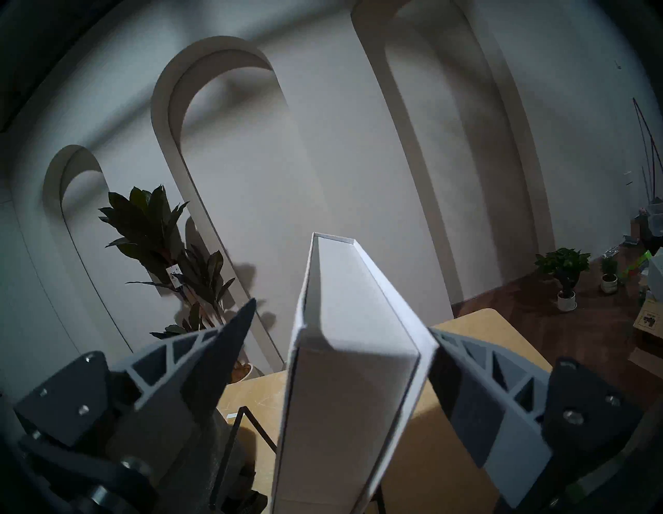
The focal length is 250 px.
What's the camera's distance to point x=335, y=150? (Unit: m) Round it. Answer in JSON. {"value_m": 1.4}
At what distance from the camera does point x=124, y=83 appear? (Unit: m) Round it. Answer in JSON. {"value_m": 1.3}
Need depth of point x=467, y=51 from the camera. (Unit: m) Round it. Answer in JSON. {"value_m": 1.3}
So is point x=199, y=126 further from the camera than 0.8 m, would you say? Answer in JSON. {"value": true}
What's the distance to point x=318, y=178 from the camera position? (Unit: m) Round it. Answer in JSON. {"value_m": 1.4}
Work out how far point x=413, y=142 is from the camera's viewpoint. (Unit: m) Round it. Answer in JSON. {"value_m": 1.5}
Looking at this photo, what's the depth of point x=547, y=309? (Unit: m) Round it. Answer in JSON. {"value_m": 1.3}
